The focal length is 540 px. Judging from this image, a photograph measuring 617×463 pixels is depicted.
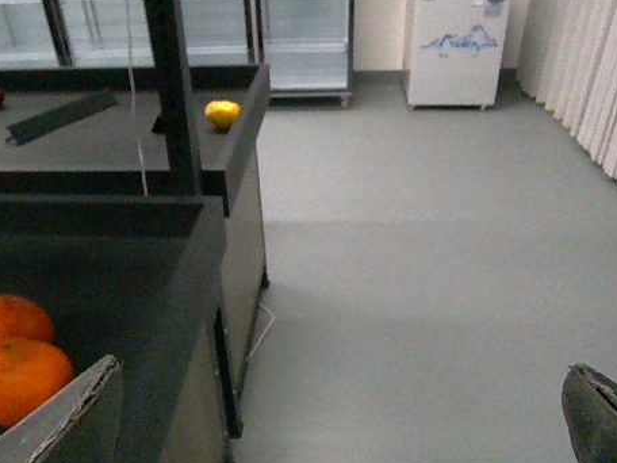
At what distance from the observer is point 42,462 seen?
70 millimetres

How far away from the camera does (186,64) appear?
816 mm

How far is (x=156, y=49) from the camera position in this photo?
794 millimetres

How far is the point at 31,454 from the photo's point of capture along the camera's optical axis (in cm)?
6.9

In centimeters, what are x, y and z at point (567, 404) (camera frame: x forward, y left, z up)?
(9.8, -4.8, -3.2)

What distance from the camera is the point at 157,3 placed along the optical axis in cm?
76.2

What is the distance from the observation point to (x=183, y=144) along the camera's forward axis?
85.9cm

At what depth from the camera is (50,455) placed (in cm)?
7.2

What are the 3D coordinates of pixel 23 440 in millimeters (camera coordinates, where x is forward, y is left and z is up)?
(73, 40, -29)

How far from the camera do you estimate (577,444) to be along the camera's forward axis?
9.4 cm

